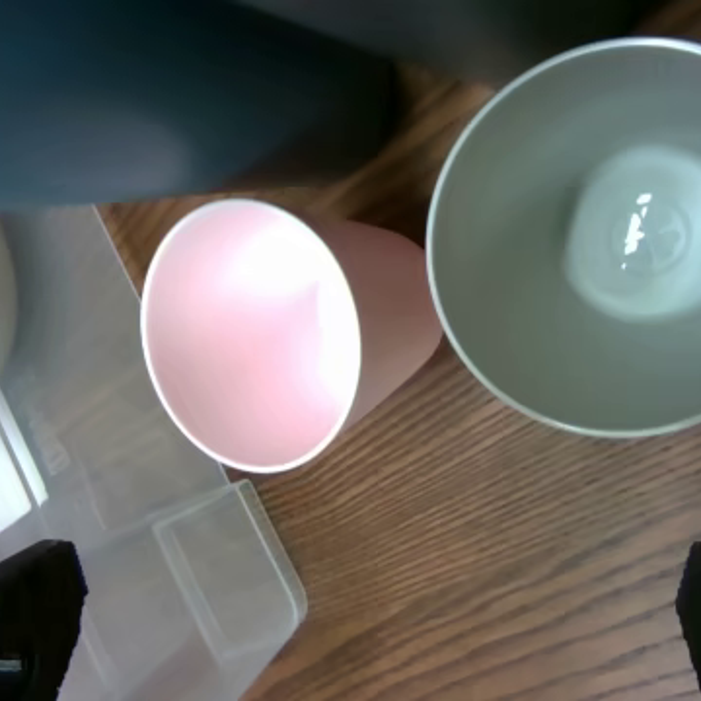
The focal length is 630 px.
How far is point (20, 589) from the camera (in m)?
0.080
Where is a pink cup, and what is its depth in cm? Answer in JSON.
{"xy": [285, 298], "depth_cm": 22.1}
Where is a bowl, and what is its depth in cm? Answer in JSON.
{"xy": [635, 222], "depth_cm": 19.3}
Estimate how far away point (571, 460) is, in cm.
21.8
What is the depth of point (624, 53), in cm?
11.7
